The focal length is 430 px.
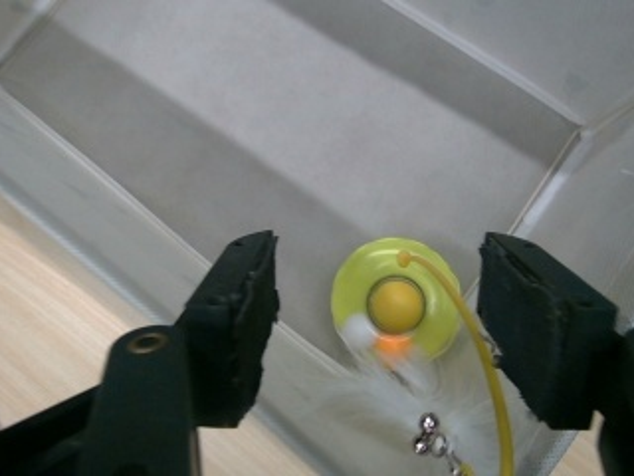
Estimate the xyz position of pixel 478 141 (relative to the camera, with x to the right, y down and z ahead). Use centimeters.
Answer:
(13.0, -7.7, 33.8)

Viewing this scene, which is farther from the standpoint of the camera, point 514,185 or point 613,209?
point 514,185

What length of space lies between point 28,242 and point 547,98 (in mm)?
447

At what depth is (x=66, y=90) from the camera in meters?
0.389

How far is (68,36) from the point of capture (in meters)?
0.396

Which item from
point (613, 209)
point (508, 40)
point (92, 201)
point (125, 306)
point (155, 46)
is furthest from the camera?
point (155, 46)

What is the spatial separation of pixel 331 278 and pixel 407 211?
0.080 metres

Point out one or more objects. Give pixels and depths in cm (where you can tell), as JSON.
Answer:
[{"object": "yellow disc toy", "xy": [395, 302], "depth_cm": 27.6}, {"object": "white feather", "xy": [381, 403]}]

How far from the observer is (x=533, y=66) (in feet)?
1.040

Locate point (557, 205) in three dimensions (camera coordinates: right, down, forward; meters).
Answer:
(0.175, -0.024, 0.303)

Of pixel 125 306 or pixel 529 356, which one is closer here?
pixel 529 356

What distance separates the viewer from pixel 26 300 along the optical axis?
1.220 feet

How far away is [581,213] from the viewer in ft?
0.800

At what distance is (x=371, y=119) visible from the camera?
35.2cm

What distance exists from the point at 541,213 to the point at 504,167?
0.046 meters

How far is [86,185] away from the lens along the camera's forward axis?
0.315 metres

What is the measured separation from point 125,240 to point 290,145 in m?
0.163

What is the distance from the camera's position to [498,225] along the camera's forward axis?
328mm
